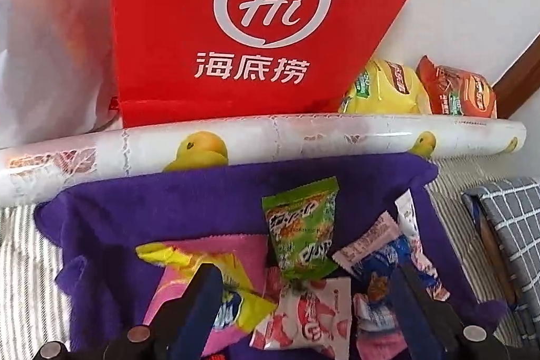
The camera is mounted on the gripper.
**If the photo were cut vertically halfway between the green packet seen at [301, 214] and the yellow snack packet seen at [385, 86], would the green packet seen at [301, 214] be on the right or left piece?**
left

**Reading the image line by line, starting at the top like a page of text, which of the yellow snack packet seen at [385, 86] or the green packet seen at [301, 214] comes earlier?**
the yellow snack packet

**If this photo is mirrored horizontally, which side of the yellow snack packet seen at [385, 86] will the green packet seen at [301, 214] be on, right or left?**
right

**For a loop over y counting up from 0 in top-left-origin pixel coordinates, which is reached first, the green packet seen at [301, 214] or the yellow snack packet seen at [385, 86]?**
the yellow snack packet

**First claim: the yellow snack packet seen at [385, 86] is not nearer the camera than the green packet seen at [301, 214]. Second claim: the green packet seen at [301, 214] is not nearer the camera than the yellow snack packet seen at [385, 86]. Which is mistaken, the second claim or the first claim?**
the second claim

